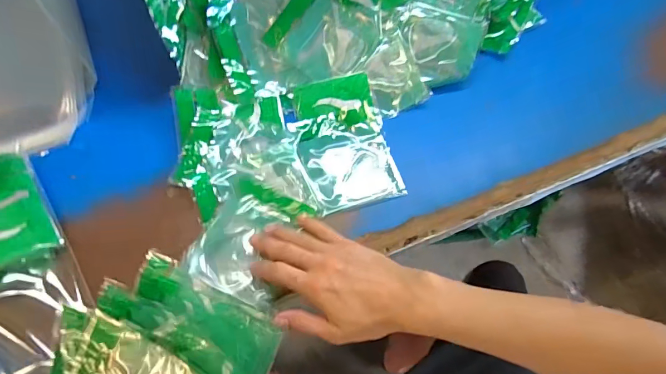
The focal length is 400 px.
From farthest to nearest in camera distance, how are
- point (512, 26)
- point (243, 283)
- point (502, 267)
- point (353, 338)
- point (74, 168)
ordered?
point (502, 267)
point (512, 26)
point (74, 168)
point (243, 283)
point (353, 338)

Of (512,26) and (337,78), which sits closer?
(337,78)

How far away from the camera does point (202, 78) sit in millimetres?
527

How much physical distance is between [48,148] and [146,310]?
0.282 metres

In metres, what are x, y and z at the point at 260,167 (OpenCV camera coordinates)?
(-0.088, -0.024, 0.488)

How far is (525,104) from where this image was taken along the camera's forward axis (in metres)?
0.524

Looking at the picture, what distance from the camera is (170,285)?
0.387 metres

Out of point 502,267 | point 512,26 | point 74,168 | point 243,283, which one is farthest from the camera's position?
point 502,267

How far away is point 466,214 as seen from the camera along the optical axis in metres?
0.475

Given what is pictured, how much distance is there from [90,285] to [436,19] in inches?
20.50

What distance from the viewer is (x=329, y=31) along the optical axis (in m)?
0.534

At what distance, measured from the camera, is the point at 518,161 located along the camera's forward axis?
1.604ft

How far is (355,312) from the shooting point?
365 millimetres

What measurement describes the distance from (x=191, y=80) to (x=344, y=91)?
202 mm

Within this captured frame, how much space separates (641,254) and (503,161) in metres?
1.132

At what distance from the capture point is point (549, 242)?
1.234 metres

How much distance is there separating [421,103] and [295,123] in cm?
17.0

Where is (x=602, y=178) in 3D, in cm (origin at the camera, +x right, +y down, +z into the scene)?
(91.2, -2.8, 135.6)

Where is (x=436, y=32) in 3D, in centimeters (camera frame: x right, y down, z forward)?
(14.0, -20.8, 53.1)

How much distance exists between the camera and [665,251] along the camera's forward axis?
1.224 metres

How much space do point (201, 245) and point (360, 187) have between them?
0.190m

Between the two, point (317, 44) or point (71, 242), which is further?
point (317, 44)
